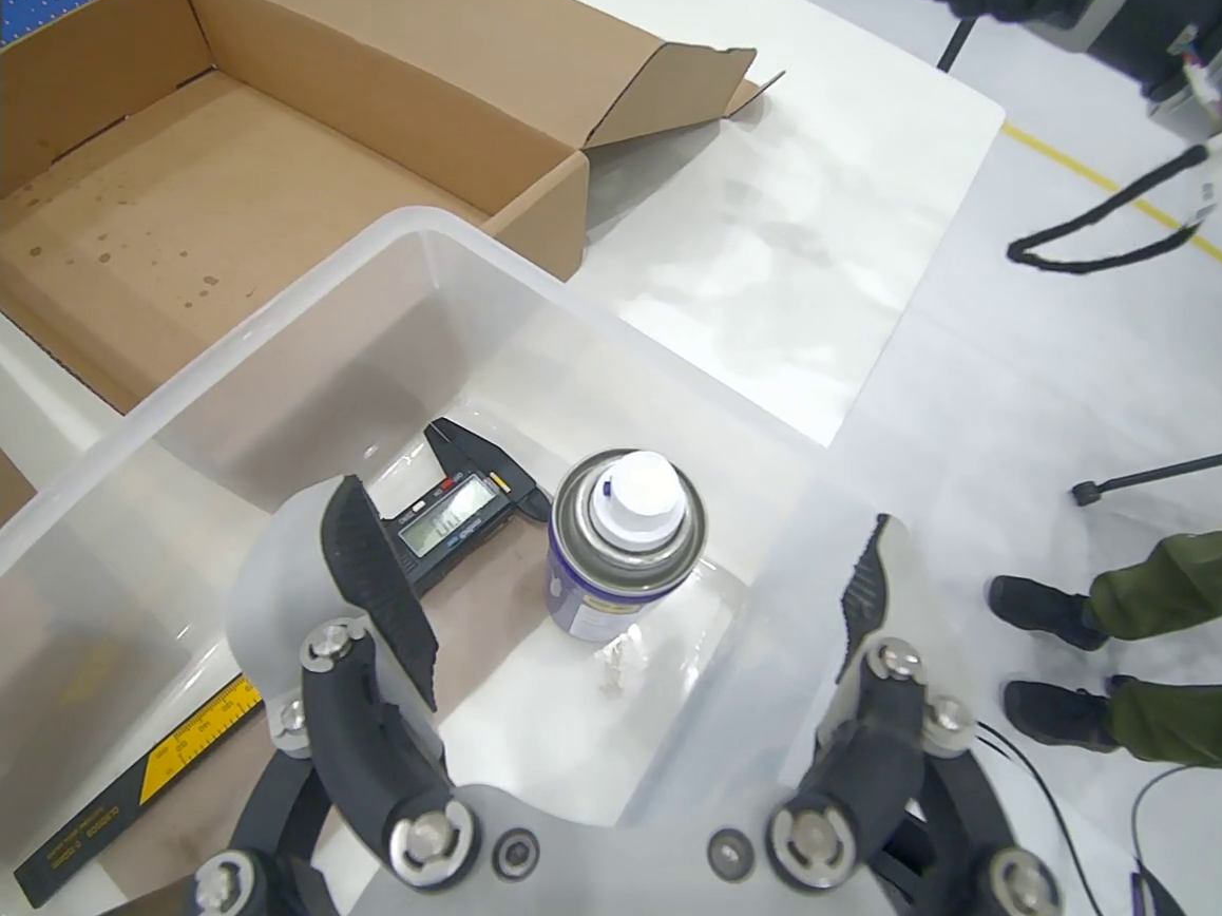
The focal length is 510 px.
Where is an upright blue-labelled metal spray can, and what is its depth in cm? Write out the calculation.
Pixel: (605, 591)
Endpoints: (564, 479), (662, 599)
Size in pixels = sqrt((662 - 564)^2 + (599 - 479)^2) = 155 px
Actual size: about 4.1 cm
Distance = focal length * actual size / size in pixels = 510 * 4.1 / 155 = 13.5 cm
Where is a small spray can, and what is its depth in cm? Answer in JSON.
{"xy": [624, 547], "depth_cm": 12.6}
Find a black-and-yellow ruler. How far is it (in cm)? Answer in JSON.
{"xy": [138, 795], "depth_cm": 16.3}
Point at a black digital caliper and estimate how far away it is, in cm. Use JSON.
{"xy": [449, 522], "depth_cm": 21.0}
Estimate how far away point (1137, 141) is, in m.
2.066
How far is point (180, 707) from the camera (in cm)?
18.2
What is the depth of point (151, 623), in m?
0.161
